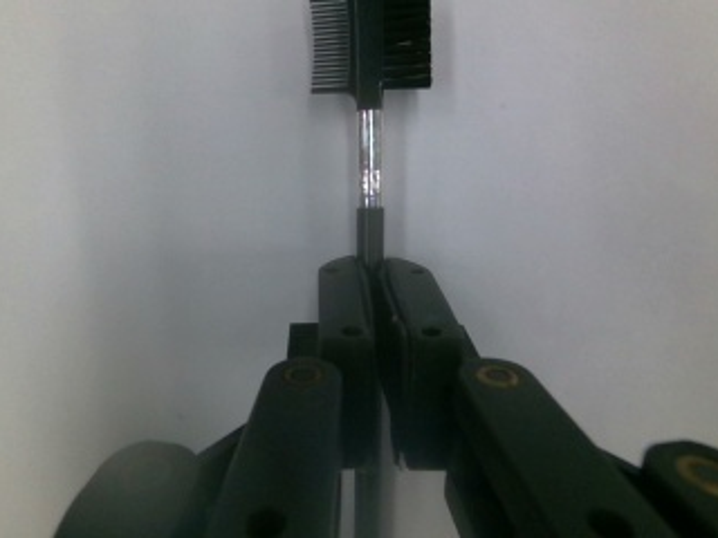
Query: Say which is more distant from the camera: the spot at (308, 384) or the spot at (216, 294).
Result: The spot at (216, 294)
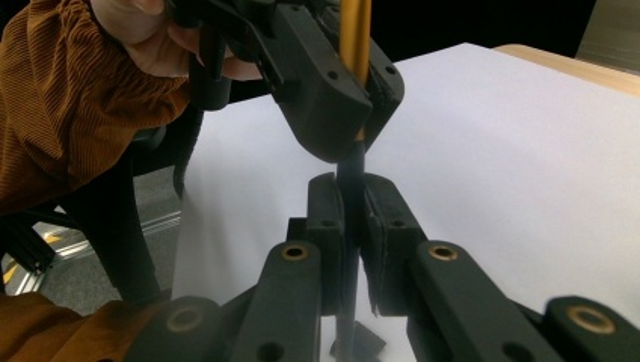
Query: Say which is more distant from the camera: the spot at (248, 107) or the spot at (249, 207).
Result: The spot at (248, 107)
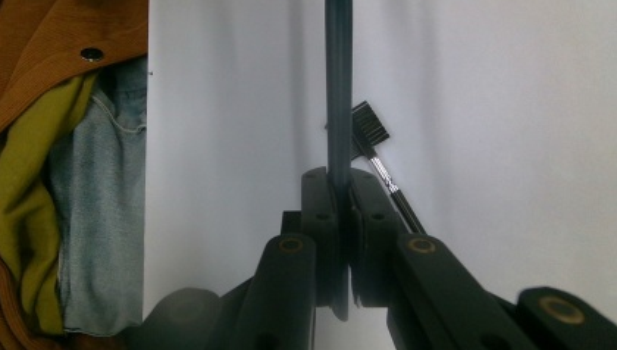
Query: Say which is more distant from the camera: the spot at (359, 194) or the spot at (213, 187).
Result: The spot at (213, 187)
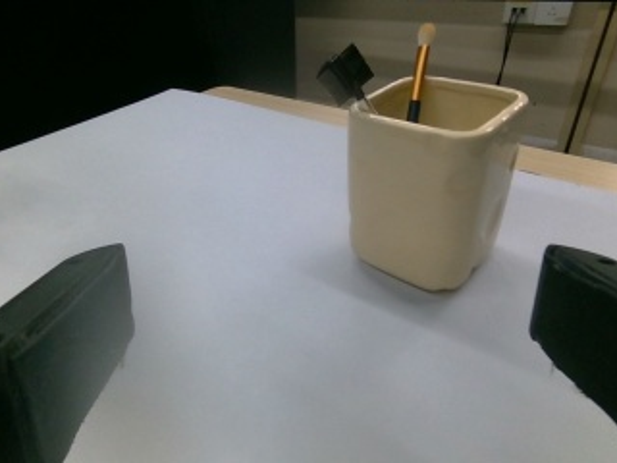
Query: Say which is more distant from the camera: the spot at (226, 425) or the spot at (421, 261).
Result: The spot at (421, 261)
